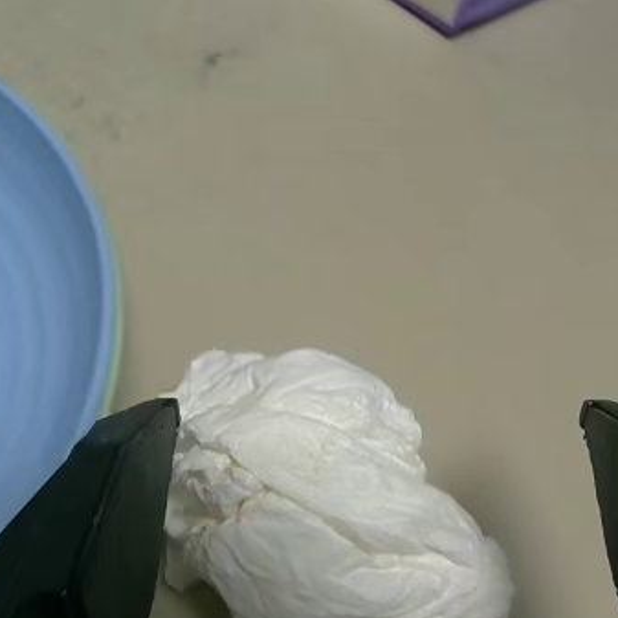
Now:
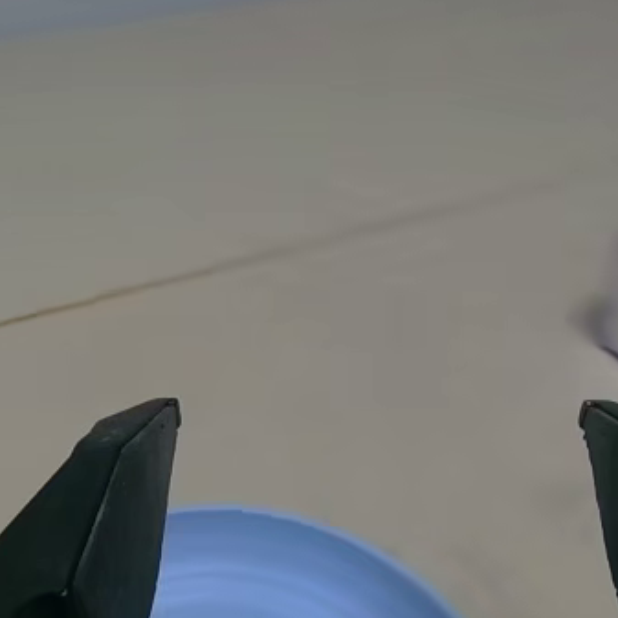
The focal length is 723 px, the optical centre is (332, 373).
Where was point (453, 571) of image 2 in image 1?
[79, 119]
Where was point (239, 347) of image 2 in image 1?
out of view
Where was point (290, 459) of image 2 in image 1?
out of view
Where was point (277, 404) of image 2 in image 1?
out of view
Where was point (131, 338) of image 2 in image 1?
out of view
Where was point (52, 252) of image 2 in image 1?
out of view
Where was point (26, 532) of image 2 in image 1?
on the gripper
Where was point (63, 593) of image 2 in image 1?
on the gripper
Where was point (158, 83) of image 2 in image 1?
out of view
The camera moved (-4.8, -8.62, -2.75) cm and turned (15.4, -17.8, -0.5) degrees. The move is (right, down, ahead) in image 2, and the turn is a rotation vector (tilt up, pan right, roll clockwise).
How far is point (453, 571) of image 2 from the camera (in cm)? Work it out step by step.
Same point in image 1: (79, 119)
Lens distortion: small
Without the rotation = (79, 119) rotated by (-15.4, 17.8, 0.5) degrees = (322, 331)
Shift in y = 331 - 571 = -240 px
Pixels from centre = 331 - 373 = -42 px
Depth = (focal length * move down - pixels from centre * move ahead) / shift = (723 * (-8.62) - (-42) * (-2.75)) / (-240) = (-6232.26 - 115.5) / (-240) = -6347.76 / (-240) = 26.4 cm
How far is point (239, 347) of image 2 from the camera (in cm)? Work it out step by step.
Same point in image 1: out of view, so can't triangulate
Depth by eye: about 36.9 cm
